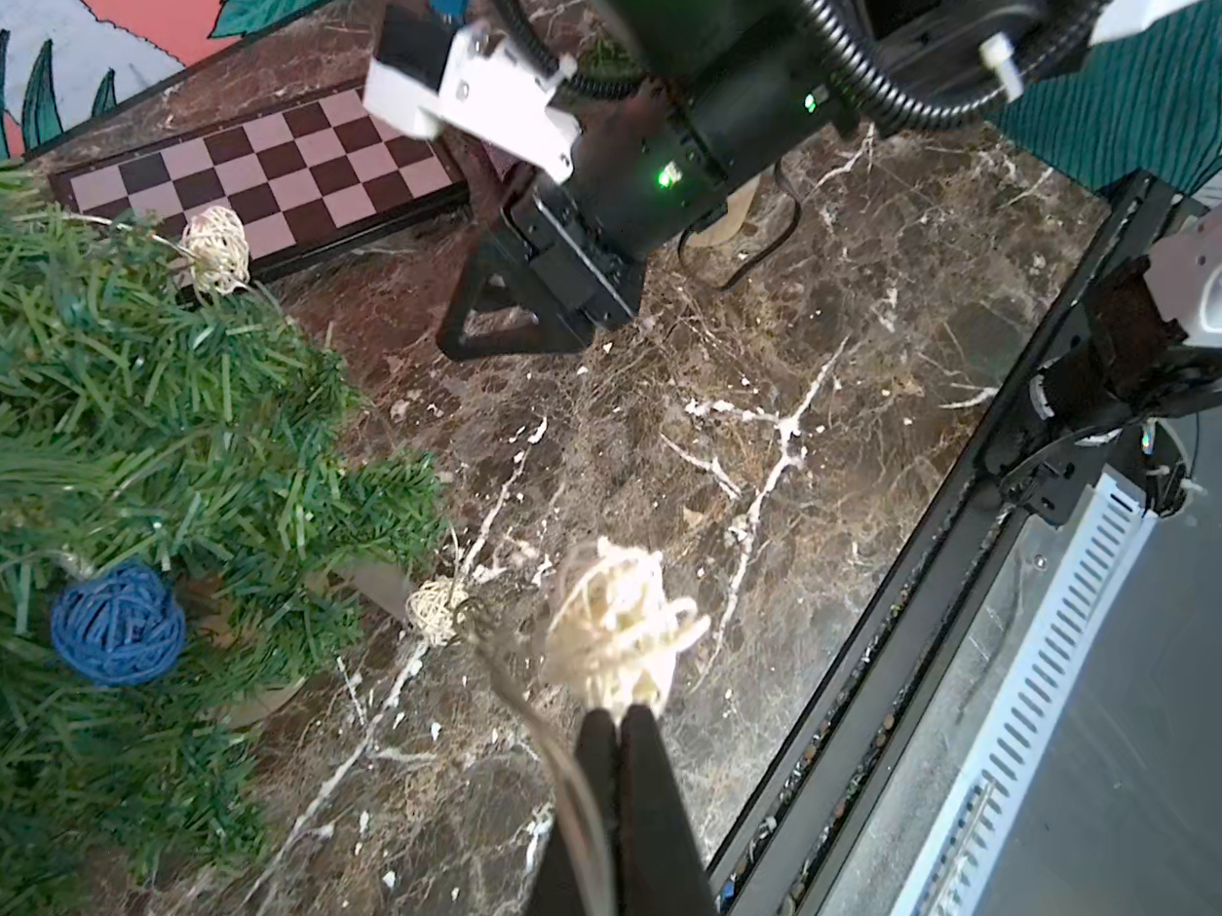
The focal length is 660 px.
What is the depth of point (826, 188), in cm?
61.9
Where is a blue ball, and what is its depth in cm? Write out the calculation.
Pixel: (118, 620)
Edge pixels: (98, 578), (138, 682)
Size in pixels = sqrt((138 - 98)^2 + (682 - 578)^2) = 111 px
Actual size: about 2.7 cm
Distance from the camera = focal length * actual size / size in pixels = 660 * 2.7 / 111 = 16.1 cm
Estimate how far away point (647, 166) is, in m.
0.257
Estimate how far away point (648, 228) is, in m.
0.272
